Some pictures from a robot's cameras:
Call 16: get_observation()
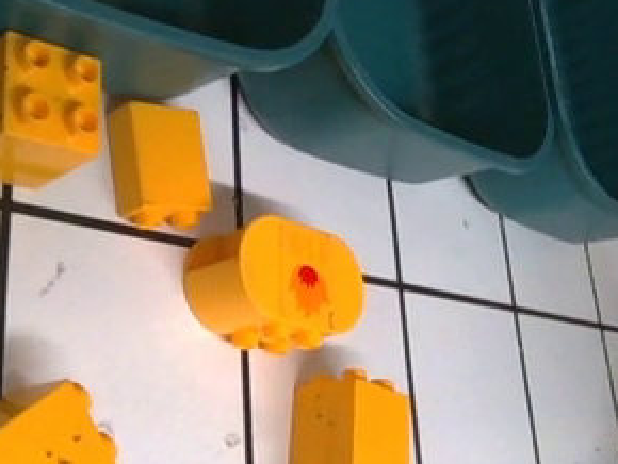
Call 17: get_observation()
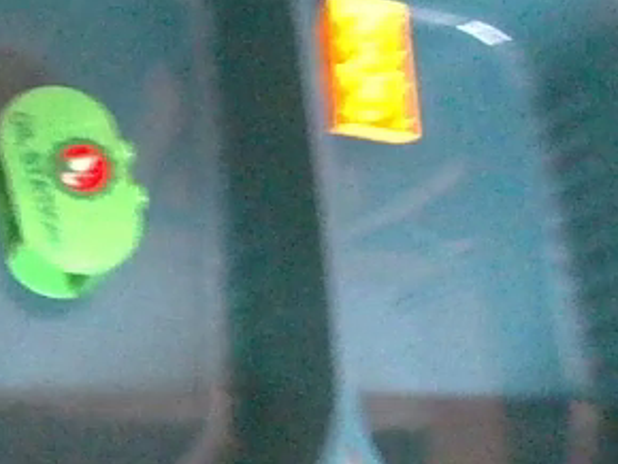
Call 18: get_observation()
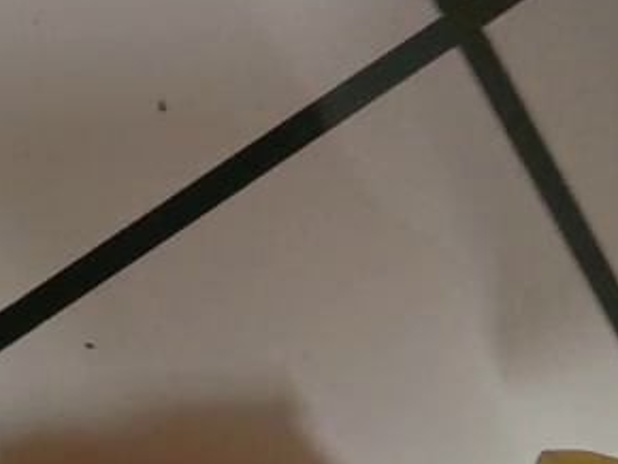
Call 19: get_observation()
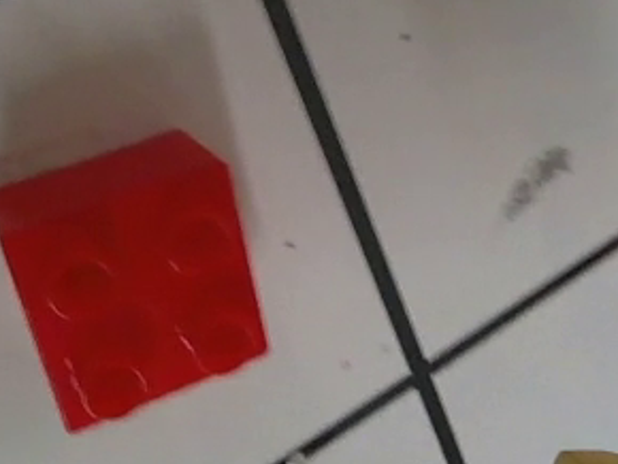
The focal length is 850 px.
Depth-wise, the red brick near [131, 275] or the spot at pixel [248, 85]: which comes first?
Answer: the red brick near [131, 275]
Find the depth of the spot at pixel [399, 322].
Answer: 0.161 m
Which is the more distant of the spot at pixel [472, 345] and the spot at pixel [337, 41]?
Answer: the spot at pixel [472, 345]
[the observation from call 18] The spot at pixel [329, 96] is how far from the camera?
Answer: 0.097 m
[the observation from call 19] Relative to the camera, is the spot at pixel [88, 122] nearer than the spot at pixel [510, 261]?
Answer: yes
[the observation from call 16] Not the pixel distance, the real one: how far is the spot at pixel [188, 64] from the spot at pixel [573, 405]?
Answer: 0.328 m
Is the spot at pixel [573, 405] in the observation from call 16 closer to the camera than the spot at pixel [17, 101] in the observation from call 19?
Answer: no
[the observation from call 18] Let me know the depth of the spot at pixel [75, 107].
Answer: 0.089 m
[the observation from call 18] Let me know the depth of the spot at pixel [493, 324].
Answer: 0.109 m
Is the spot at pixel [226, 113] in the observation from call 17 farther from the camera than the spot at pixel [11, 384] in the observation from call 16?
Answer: yes
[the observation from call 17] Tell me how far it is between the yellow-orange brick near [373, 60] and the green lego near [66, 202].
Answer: 0.151 m
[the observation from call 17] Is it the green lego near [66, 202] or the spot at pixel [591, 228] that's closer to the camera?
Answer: the green lego near [66, 202]
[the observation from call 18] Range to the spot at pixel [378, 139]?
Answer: 0.099 m
